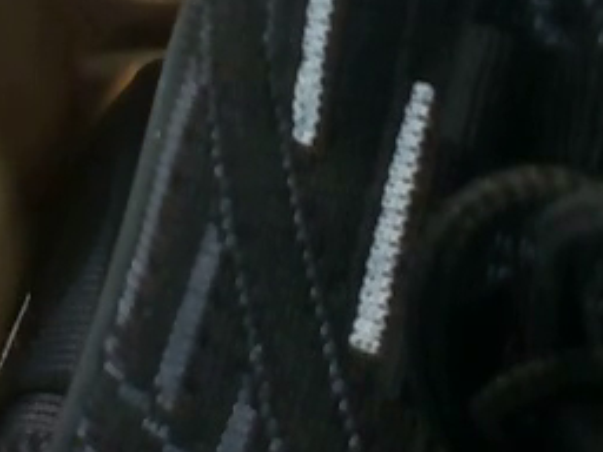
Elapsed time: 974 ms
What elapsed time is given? 974 ms
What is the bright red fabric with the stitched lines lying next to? The stitched fabric is black, not red.
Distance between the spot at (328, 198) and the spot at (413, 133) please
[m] Roughly 0.010 m
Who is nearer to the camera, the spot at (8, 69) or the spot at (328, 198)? The spot at (328, 198)
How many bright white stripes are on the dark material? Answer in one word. Two
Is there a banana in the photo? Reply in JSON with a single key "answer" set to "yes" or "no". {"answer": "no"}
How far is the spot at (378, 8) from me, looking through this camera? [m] Roughly 0.130 m
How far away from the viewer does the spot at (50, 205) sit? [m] Roughly 0.398 m
